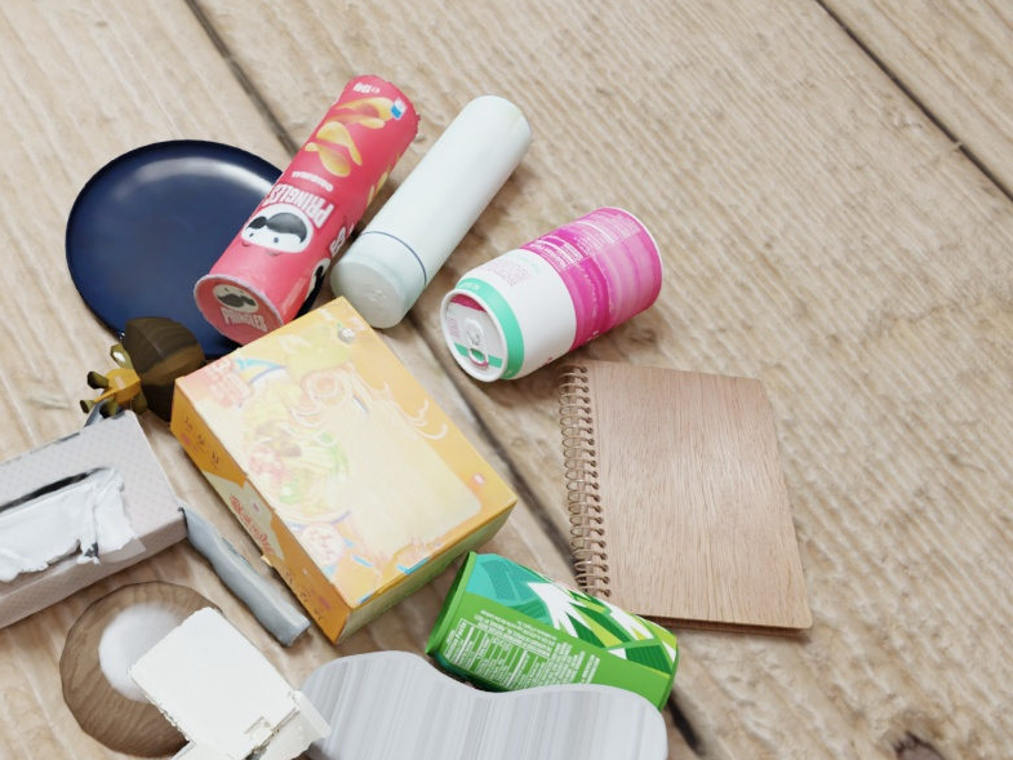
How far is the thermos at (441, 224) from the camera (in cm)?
94.7
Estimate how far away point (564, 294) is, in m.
0.862
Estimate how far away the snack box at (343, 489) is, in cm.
80.3
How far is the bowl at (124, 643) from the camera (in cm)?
74.4
